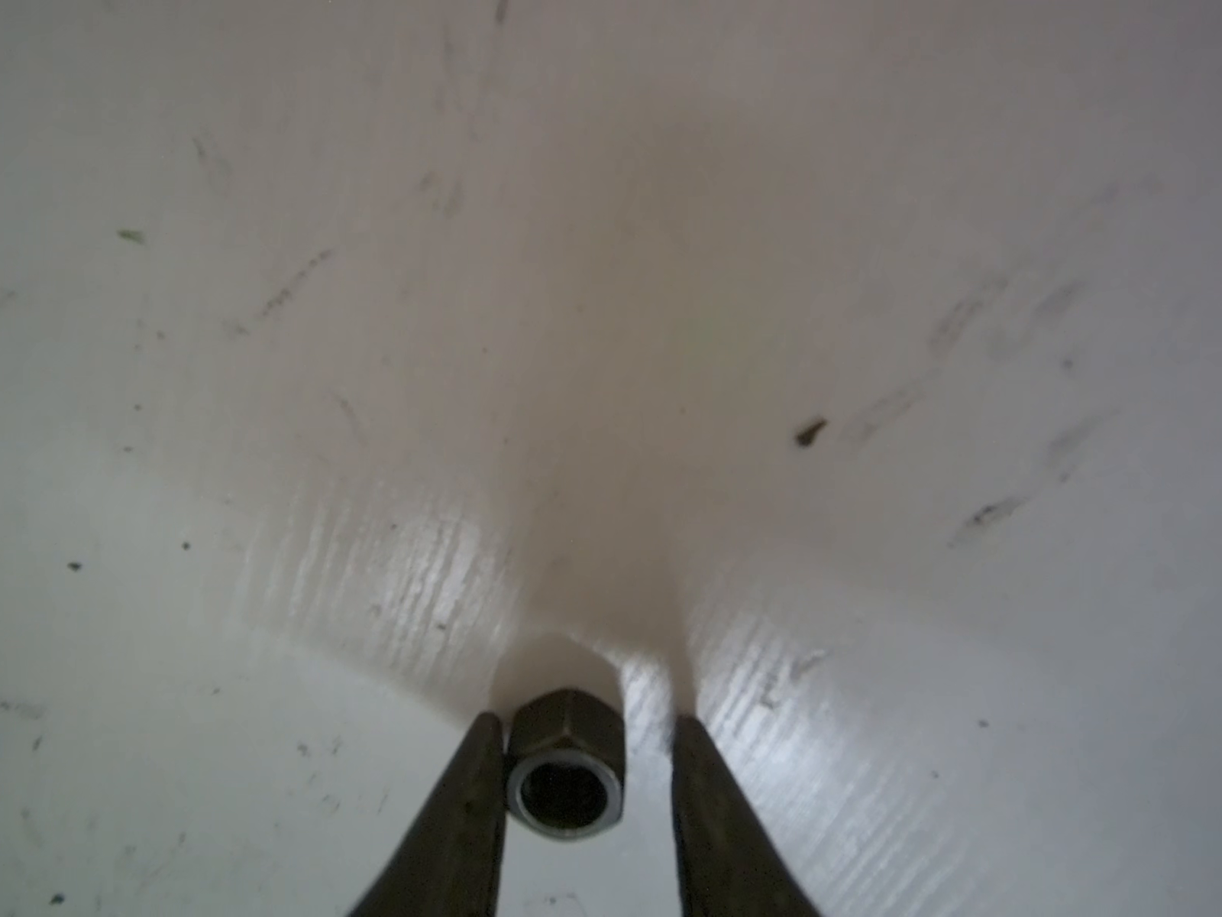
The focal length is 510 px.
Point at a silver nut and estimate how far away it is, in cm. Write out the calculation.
Location: (567, 730)
Endpoints: (505, 764), (624, 764)
Size in pixels = 624 - 505 = 119 px
True size ≈ 2.0 cm
Depth = focal length * true size / size in pixels = 510 * 2.0 / 119 = 8.6 cm
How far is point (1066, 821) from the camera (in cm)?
9.8
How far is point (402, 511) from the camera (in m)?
0.09
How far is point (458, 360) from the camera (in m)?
0.08
